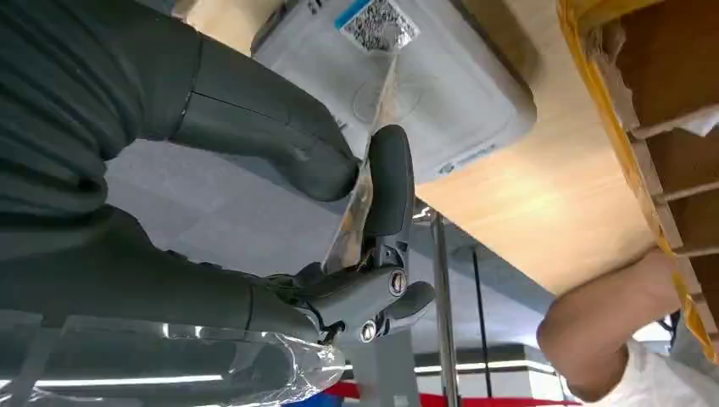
Prompt: How far back from the lens is the spot at [663, 381]? [centimetres]
Response: 52.0

Prompt: Say the depth of the spot at [591, 114]. [centimetres]
Response: 22.8

Prompt: Of the spot at [672, 142] and the spot at [609, 84], which lies nearer to the camera?
Response: spot at [609, 84]

Prompt: What is the distance between the camera and the spot at [700, 52]? [centimetres]
Response: 11.6

Prompt: So how far away from us is the spot at [620, 81] in this picture? [centimetres]
Response: 10.3

Prompt: How far apart are the spot at [609, 84] and the spot at [700, 52] in real space, point to point? [centimetres]
Response: 4.2

Prompt: What is the Euclidean distance between the spot at [672, 142] and the spot at [663, 381]? [centimetres]
Response: 57.8

Prompt: How far from the camera would you say the spot at [666, 58] is? [centimetres]
Response: 12.0

